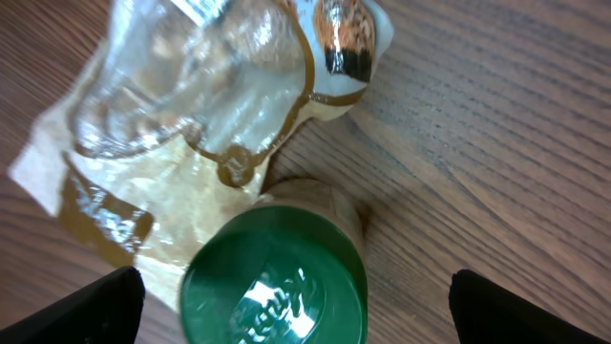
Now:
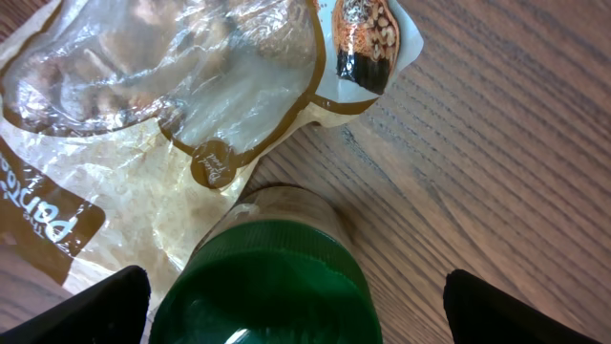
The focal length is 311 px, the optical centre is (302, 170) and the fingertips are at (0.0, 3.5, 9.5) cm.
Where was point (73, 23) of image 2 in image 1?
[113, 69]
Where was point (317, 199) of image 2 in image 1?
[324, 186]
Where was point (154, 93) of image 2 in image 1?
[178, 113]
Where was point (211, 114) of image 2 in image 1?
[226, 123]
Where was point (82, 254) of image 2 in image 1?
[142, 251]
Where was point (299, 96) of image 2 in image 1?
[298, 96]
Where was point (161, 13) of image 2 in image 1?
[173, 48]
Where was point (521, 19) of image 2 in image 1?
out of view
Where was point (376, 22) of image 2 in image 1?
[354, 18]
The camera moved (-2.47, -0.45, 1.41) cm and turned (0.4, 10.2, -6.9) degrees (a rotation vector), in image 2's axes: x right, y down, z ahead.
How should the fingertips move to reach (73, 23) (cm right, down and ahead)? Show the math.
Match in image 1: (113, 69)
Lens distortion: small
With the camera's turn undone = (113, 69) rotated by (-0.4, -10.2, 6.9) degrees = (44, 29)
Shift in x = 44 - 73 = -29 px
Pixels from centre = 44 - 302 = -258 px
Depth = (focal length · move right - pixels from centre · move ahead) / shift = (311 · (-2.47) - (-258) · 1.41) / (-29) = (-768.17 - (-363.78)) / (-29) = -404.39 / (-29) = 13.9 cm
Right of the camera ≈ -10.4 cm
Down from the camera ≈ -6.7 cm
From the fingertips = (right, down, depth) - fingertips = (-10.4, -6.7, 13.9) - (0.0, 3.5, 9.5) = (-10.4, -10.2, 4.4) cm
Would the fingertips close on that exact spot? no
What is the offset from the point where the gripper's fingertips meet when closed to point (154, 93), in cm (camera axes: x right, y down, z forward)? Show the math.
Match in image 1: (178, 113)
Lens distortion: small
With the camera's turn undone = (178, 113) rotated by (-0.4, -10.2, 6.9) degrees = (117, 91)
Shift in x = 117 - 154 = -37 px
Pixels from centre = 117 - 302 = -185 px
Depth = (focal length · move right - pixels from centre · move ahead) / shift = (311 · (-2.47) - (-185) · 1.41) / (-37) = (-768.17 - (-260.85)) / (-37) = -507.32 / (-37) = 13.7 cm
Right of the camera = (x - centre x) · depth / focal length = (154 - 302) · 13.7 / 311 = -6.5 cm
Down from the camera = (y - centre y) · depth / focal length = (93 - 170) · 13.7 / 311 = -3.4 cm
From the fingertips = (right, down, depth) - fingertips = (-6.5, -3.4, 13.7) - (0.0, 3.5, 9.5) = (-6.5, -6.9, 4.2) cm
Would the fingertips close on that exact spot? no
